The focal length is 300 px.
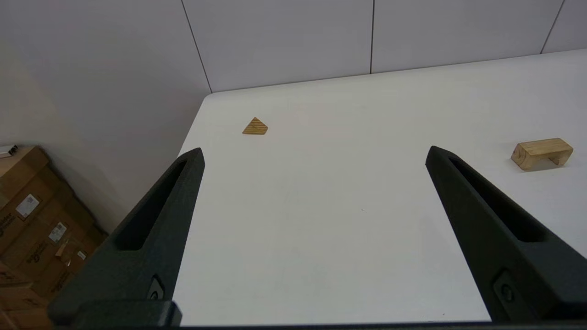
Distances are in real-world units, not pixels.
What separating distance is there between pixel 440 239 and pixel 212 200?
0.32 m

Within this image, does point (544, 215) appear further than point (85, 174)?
No

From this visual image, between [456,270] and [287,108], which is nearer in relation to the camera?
[456,270]

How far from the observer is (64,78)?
0.72m

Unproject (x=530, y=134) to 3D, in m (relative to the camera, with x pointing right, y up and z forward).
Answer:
(0.391, 0.057, 0.493)

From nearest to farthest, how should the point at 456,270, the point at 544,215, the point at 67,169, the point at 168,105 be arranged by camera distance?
the point at 456,270
the point at 544,215
the point at 168,105
the point at 67,169

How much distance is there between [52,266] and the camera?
93.8 centimetres

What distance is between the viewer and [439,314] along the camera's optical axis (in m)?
0.30

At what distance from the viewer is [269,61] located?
2.314ft

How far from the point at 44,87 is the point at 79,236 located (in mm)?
570

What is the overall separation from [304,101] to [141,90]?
1.389 ft

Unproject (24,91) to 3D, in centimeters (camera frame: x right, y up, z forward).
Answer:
(-73.9, 20.8, 79.2)

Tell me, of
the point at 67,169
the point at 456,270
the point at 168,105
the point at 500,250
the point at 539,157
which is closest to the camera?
the point at 500,250

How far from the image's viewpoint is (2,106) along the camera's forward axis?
82.0 cm

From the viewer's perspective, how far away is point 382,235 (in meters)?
0.38

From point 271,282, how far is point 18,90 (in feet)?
3.00

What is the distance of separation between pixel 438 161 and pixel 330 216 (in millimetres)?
299

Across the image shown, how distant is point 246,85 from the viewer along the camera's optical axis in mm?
744

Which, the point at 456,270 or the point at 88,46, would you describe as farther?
the point at 88,46

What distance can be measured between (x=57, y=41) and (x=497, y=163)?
3.007ft

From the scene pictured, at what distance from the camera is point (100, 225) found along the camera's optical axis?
1166mm

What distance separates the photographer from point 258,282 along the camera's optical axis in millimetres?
345

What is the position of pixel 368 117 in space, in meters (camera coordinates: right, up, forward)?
(0.138, 0.102, 0.584)
